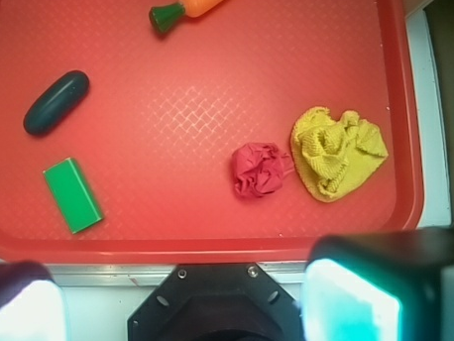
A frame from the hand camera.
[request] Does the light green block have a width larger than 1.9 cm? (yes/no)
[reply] yes
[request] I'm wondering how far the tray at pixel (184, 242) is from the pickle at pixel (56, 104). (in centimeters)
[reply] approximately 16.9 cm
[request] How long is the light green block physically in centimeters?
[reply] approximately 6.4 cm
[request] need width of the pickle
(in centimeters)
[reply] approximately 2.8 cm
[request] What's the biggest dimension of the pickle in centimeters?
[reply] approximately 7.4 cm
